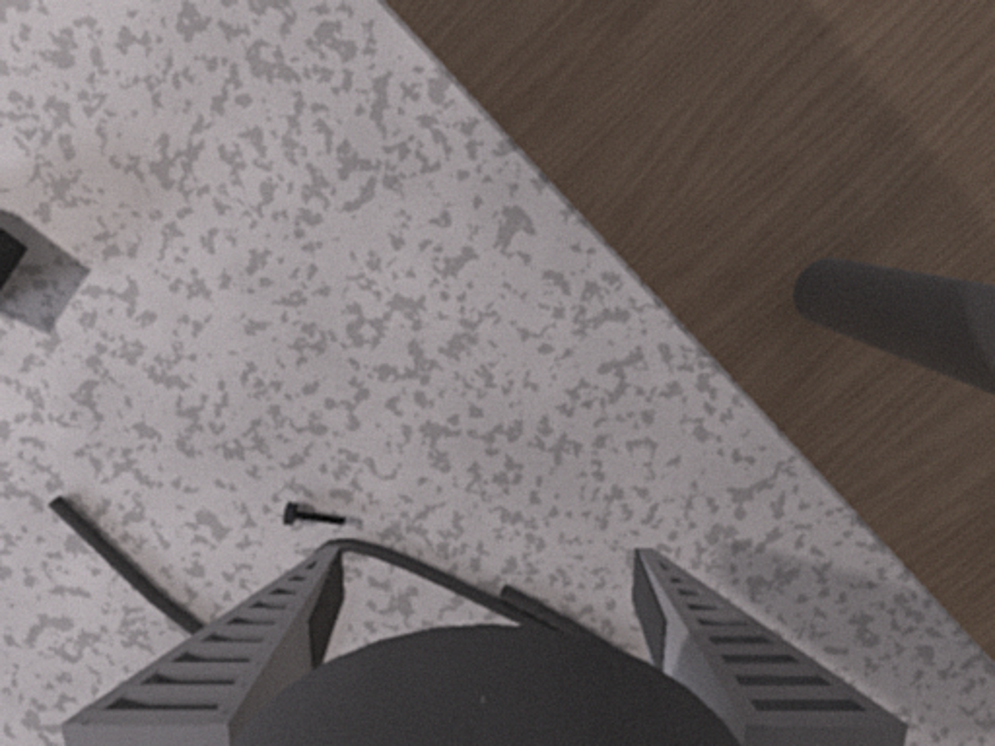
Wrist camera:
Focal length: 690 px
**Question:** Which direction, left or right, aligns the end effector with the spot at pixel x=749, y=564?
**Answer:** Right.

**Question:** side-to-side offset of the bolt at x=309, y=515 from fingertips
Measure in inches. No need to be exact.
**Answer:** 3in to the left.

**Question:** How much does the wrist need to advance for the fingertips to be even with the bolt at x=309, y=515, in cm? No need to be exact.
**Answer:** Roughly 10cm.

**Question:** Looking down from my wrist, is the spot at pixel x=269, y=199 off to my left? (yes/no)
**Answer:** Yes.

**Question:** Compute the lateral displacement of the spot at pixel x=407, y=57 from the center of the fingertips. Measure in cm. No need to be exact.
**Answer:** 3cm to the left.

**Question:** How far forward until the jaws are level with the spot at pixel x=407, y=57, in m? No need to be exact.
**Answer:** Roughly 0.11m.

